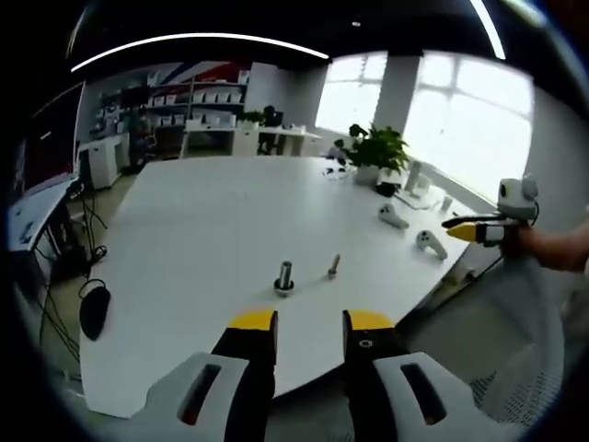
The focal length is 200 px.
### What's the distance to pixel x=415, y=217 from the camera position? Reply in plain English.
Estimated at 81.4 centimetres.

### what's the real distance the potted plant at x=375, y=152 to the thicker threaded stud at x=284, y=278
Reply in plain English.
Best guess: 88.3 centimetres.

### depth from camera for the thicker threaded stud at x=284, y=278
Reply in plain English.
Looks like 32.0 centimetres.

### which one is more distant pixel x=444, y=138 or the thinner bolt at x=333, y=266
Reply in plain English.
Pixel x=444, y=138 is the more distant one.

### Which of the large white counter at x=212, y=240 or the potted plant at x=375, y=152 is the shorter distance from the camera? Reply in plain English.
The closer one is the large white counter.

